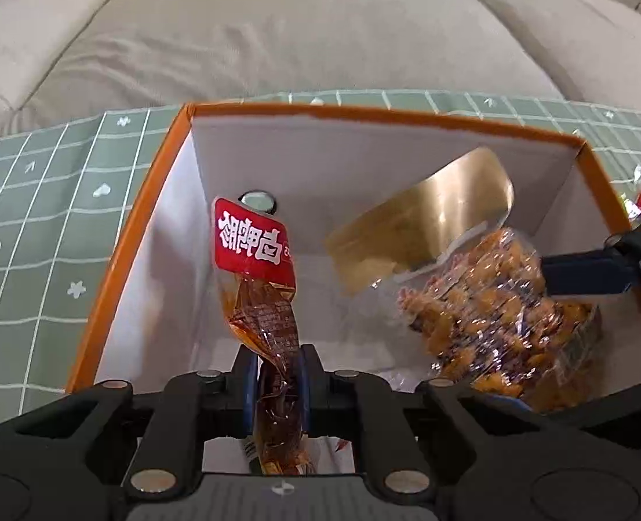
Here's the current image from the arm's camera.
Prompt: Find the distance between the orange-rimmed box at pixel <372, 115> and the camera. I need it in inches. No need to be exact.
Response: 8 inches from the camera.

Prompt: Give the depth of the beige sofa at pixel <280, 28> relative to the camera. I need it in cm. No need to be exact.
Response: The depth is 49 centimeters.

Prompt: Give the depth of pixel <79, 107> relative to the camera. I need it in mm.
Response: 410 millimeters or so.

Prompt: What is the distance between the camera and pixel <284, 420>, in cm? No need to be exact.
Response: Looks like 13 centimeters.

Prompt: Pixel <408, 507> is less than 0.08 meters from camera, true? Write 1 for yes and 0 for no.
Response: 1

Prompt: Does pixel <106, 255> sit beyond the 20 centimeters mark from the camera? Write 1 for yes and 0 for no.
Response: 1

